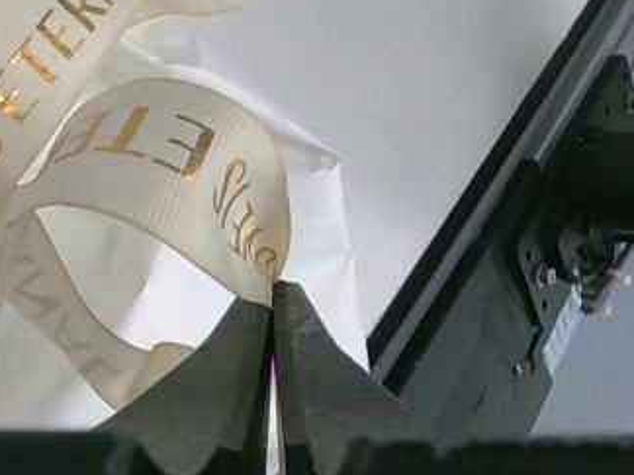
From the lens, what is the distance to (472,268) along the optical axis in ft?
1.336

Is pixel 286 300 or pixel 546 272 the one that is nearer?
pixel 286 300

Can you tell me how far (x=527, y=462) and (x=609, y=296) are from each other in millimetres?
562

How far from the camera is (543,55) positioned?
1.503ft

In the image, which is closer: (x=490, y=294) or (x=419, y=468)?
(x=419, y=468)

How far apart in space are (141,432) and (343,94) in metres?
0.252

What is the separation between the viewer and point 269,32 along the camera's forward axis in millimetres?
279

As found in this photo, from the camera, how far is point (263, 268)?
0.138m

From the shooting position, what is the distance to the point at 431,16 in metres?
0.361

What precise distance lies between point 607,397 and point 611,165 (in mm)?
199

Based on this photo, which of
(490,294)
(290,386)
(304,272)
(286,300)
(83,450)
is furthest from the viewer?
(490,294)

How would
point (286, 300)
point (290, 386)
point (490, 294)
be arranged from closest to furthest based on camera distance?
1. point (290, 386)
2. point (286, 300)
3. point (490, 294)

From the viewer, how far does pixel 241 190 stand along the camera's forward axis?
5.25 inches

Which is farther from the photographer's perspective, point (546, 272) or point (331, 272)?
point (546, 272)

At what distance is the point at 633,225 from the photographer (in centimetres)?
45.9

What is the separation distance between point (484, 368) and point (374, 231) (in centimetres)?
12.6

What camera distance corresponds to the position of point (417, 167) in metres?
0.364

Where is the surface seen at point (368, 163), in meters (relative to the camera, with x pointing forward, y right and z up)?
(0.333, 0.021, 0.031)

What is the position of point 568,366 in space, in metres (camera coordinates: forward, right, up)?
(0.512, 0.161, -0.084)

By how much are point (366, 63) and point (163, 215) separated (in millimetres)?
222

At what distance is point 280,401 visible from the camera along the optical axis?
0.290ft

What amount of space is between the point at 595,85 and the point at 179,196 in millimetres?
442

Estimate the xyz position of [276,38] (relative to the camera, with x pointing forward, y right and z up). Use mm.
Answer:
(282, -16, 73)
